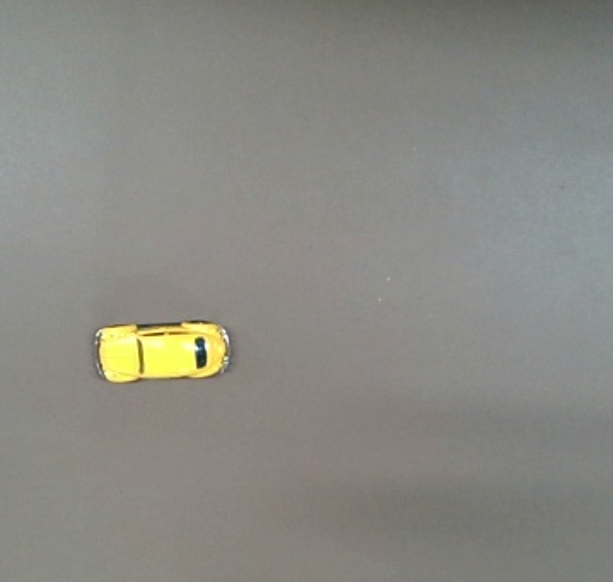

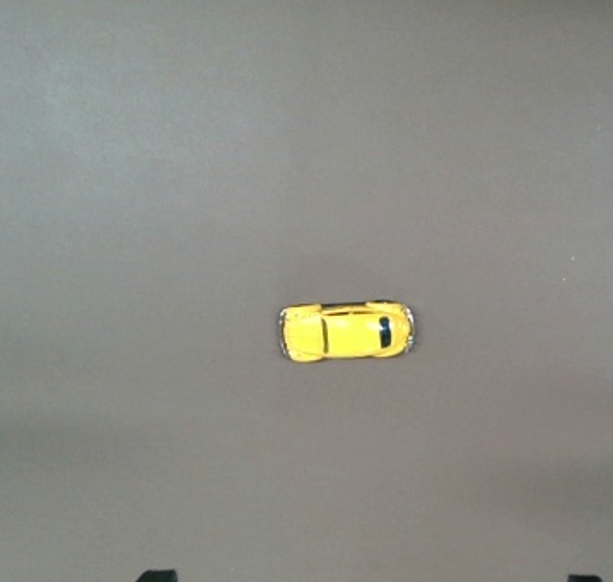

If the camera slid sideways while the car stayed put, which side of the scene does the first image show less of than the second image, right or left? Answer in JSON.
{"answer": "left"}

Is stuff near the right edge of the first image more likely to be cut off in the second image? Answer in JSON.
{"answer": "yes"}

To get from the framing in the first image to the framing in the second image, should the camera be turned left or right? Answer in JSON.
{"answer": "left"}

